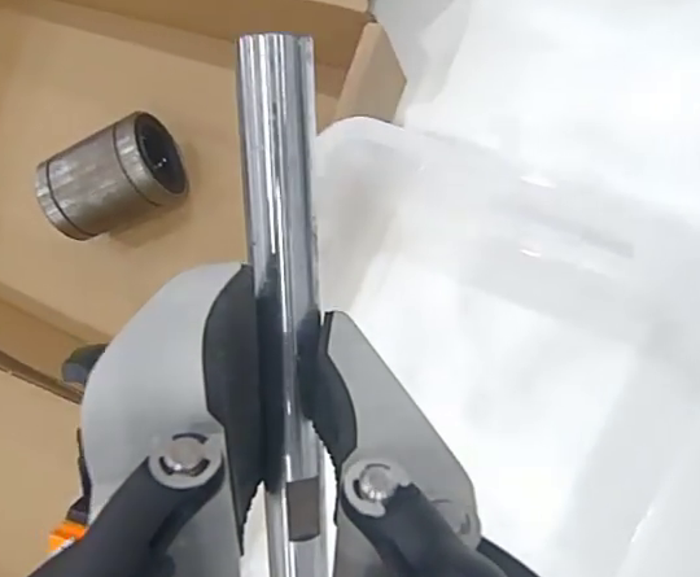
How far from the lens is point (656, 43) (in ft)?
1.01

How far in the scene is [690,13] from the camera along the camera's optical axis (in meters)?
0.31

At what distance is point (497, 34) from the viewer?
327 millimetres

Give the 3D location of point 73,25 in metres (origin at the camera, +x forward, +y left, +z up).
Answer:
(0.392, 0.179, 0.171)

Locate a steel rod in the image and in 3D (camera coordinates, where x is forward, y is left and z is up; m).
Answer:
(276, 156), at (0.120, 0.014, 0.025)

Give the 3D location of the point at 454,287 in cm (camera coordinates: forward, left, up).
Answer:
(32.2, -5.2, 0.0)

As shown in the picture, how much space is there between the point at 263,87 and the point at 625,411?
0.25 m

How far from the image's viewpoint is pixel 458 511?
0.09m

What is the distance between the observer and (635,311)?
11.85 inches

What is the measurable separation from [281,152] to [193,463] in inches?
2.46

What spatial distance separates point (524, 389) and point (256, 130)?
23.1cm

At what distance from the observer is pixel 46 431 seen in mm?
380

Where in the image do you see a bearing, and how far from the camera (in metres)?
[108,173], 0.321 metres

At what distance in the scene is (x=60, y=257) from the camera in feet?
1.26

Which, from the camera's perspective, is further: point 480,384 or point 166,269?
point 166,269

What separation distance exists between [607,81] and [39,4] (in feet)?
1.16

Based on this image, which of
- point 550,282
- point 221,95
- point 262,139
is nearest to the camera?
point 262,139

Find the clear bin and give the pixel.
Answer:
(598, 247)

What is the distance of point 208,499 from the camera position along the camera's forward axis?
0.271 ft

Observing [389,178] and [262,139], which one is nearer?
[262,139]
